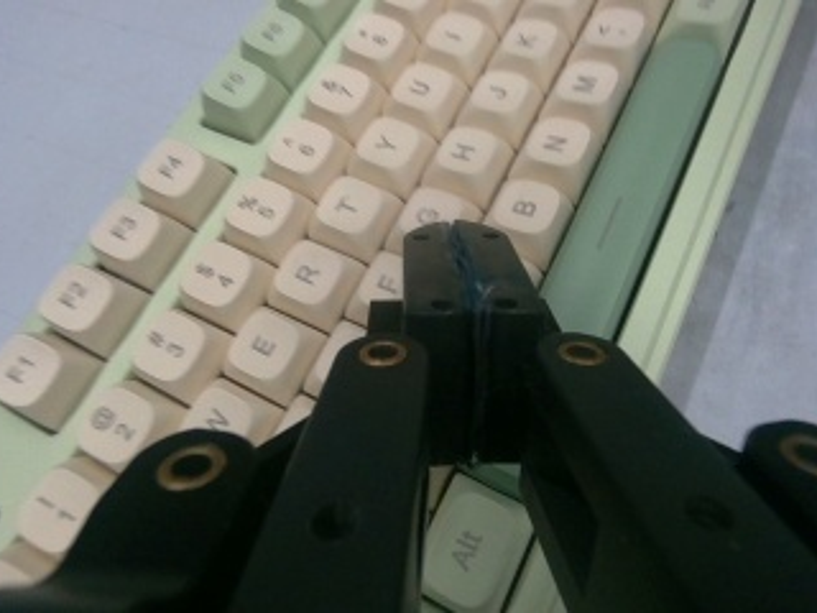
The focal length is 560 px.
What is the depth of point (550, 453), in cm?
7.2
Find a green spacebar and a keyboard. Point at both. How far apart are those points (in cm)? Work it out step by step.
Green spacebar: at (591, 277), depth: about 11.4 cm
Keyboard: at (542, 118), depth: about 13.5 cm
Offset in the image plane: about 4.0 cm
Depth offset = 13.5 - 11.4 = 2.1 cm
Total distance = sqrt(offset in the image plane^2 + depth offset^2) = sqrt(4.0^2 + 2.1^2) = 4.5 cm
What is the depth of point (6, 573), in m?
0.105
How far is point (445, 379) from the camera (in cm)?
8.1
